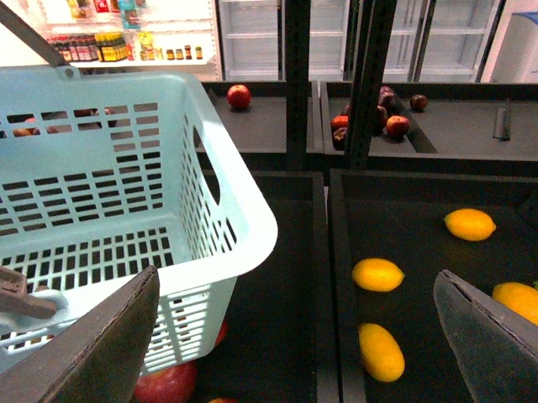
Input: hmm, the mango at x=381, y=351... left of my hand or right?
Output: Right.
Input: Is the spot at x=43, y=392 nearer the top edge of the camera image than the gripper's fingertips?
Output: No.
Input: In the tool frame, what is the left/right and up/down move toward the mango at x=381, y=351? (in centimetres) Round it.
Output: Right: 15 cm, down: 34 cm.
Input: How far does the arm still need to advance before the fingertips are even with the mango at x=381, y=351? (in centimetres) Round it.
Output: 22 cm.
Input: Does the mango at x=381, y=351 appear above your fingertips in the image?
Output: No.
